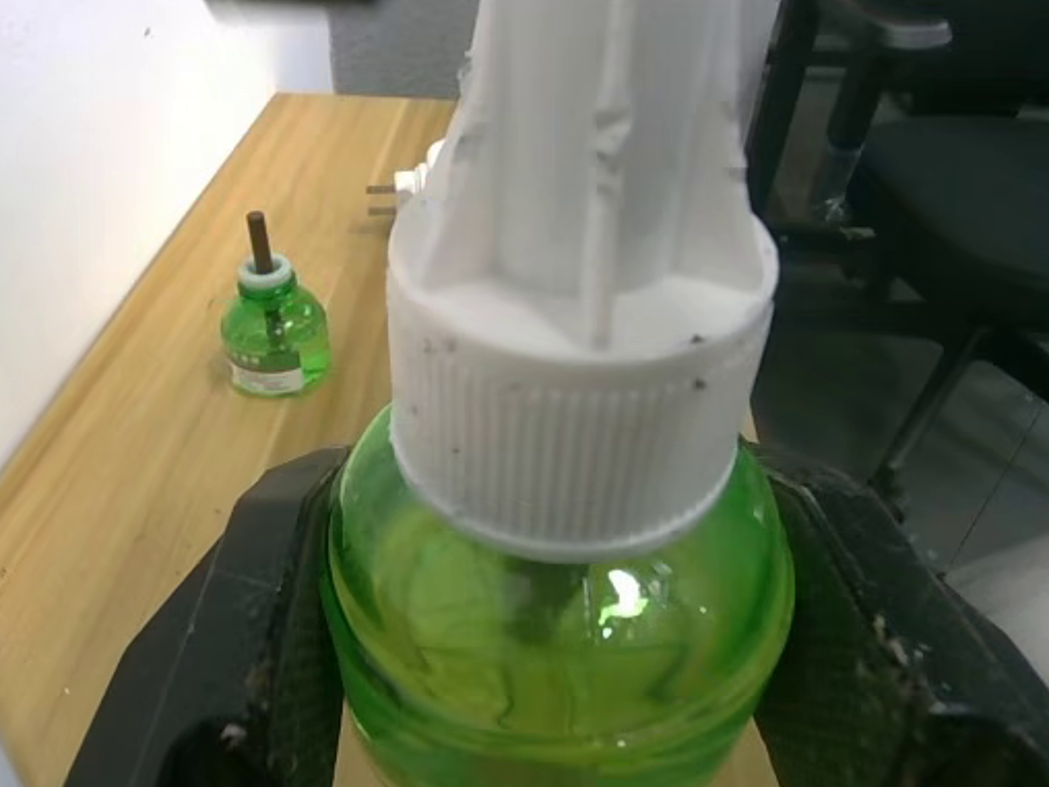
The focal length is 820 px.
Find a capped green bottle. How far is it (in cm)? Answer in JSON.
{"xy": [558, 606], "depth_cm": 6.2}
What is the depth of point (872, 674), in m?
0.060
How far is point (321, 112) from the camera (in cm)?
55.6
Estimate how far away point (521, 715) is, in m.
0.064
